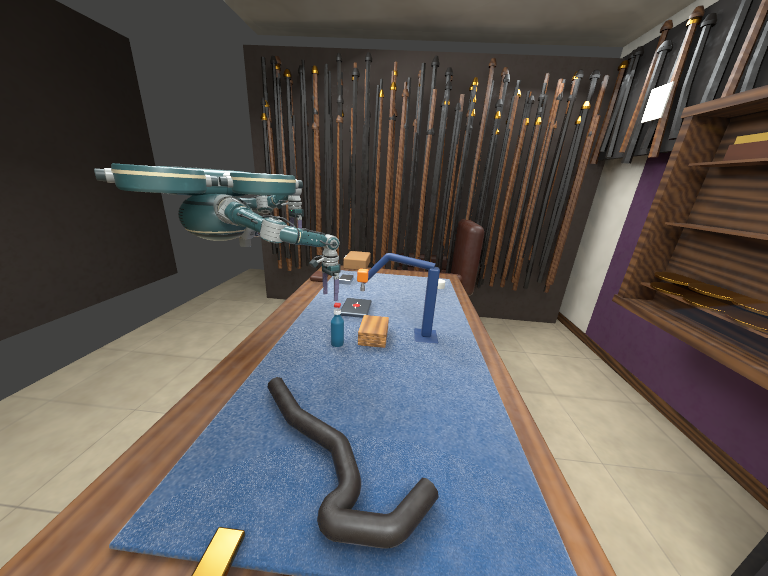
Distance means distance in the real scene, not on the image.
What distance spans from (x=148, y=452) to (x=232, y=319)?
8.363 ft

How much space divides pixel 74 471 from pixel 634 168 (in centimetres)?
458.5

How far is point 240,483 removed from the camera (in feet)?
2.27

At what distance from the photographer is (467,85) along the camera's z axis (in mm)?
2718

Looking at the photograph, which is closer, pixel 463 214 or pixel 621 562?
pixel 621 562

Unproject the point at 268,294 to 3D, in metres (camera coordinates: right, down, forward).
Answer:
(-1.517, 0.085, 3.681)

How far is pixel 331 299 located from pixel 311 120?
2200mm

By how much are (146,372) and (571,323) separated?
13.925 feet

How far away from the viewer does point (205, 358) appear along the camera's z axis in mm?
2425

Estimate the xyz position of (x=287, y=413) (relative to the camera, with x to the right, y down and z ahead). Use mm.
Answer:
(-291, 378, 845)

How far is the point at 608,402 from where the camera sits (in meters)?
2.21

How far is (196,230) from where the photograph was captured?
1.15 meters

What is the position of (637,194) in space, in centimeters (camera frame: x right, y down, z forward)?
(228.2, -84.2, 252.4)

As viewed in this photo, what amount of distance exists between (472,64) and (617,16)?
3.911ft

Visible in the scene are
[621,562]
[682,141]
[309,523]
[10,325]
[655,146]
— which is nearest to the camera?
[309,523]

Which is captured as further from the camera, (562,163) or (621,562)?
(562,163)

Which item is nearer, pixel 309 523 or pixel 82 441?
pixel 309 523

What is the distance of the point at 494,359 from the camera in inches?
50.89

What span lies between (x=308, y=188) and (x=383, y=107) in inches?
44.04

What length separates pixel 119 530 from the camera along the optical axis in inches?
23.69

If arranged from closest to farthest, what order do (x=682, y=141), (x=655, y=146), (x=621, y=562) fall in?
(x=621, y=562) < (x=682, y=141) < (x=655, y=146)

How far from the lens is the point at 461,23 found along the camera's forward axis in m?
2.63

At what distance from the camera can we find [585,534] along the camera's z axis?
647 mm
